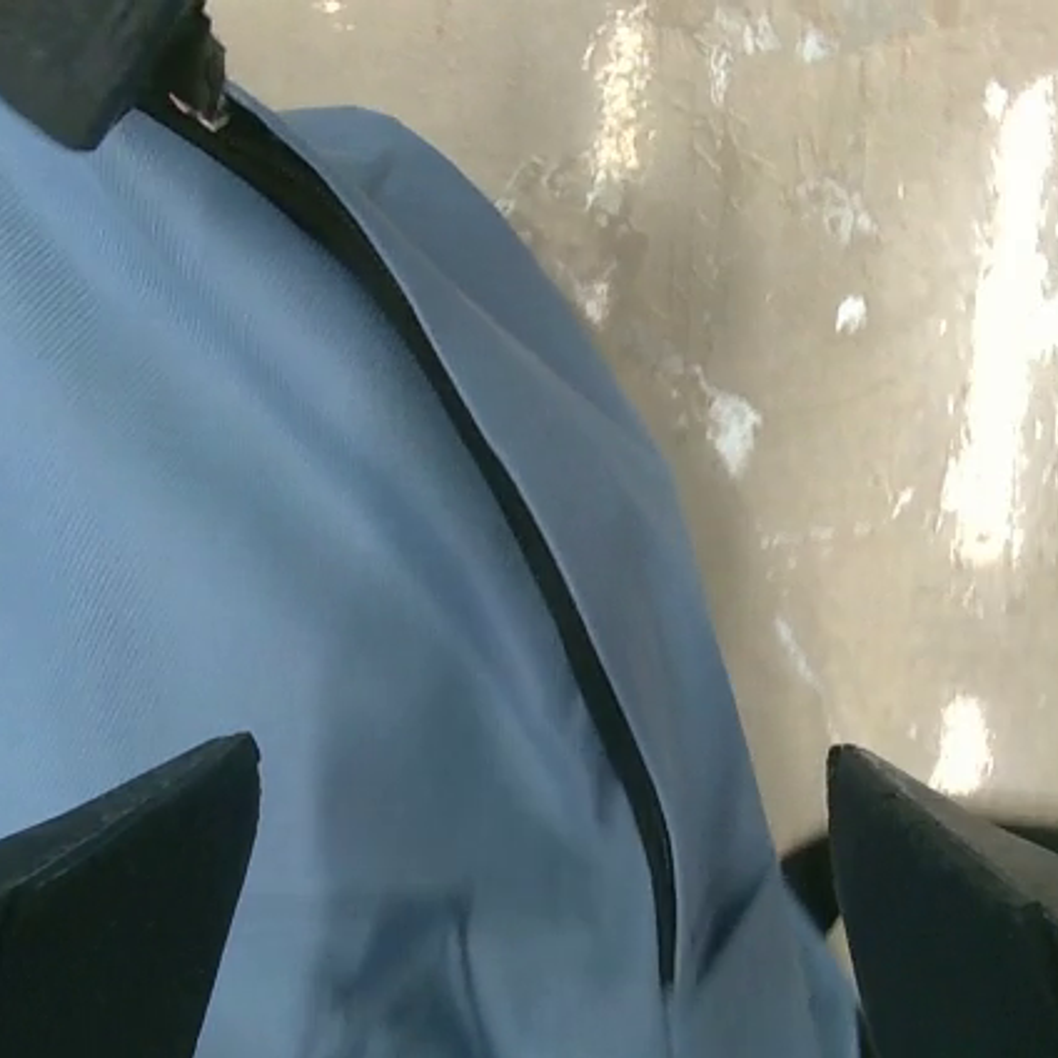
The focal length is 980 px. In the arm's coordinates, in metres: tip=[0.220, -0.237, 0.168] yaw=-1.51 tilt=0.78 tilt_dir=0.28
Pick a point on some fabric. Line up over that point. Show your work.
Fabric: at (131, 497)
Spot straight below the gripper: (666, 643)
Offset right in the image ≈ -0.078 m
Offset up in the image ≈ 0.041 m
Image right, in the arm's axes = (cos(yaw), sin(yaw)) = (cos(-1.51), sin(-1.51)) = (0.061, -0.998)
Image up, in the arm's axes = (-sin(yaw), cos(yaw)) = (0.998, 0.061)
Move = offset right · image right + offset up · image up = -0.078 · (0.061, -0.998) + 0.041 · (0.998, 0.061) = (0.036, 0.080) m
Goal = tip + move = (0.220, -0.237) + (0.036, 0.080) = (0.256, -0.157) m
Distance to move = √(0.036² + 0.080²) = 0.088 m
Lined up already (within 0.02 m)? 0.088 ≥ 0.02, so no
